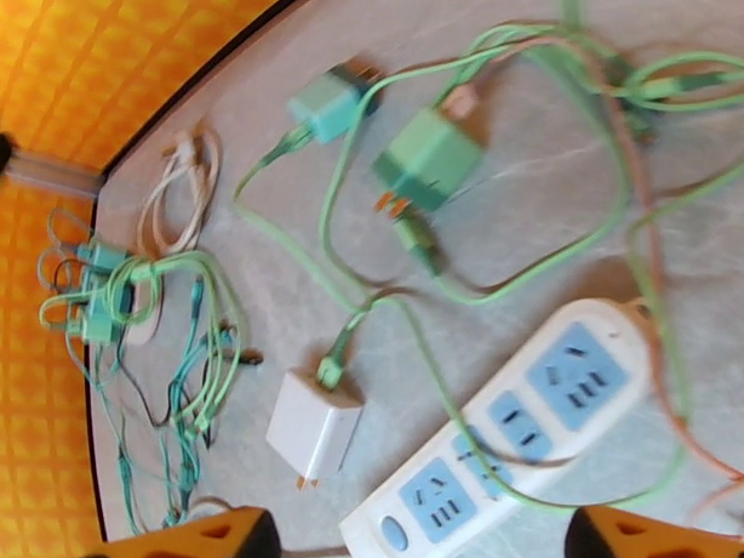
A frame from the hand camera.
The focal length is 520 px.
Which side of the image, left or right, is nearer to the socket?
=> Right
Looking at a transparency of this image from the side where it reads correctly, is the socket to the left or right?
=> Right
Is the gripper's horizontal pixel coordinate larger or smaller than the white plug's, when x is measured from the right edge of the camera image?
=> Smaller
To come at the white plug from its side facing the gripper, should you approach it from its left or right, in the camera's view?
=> Right
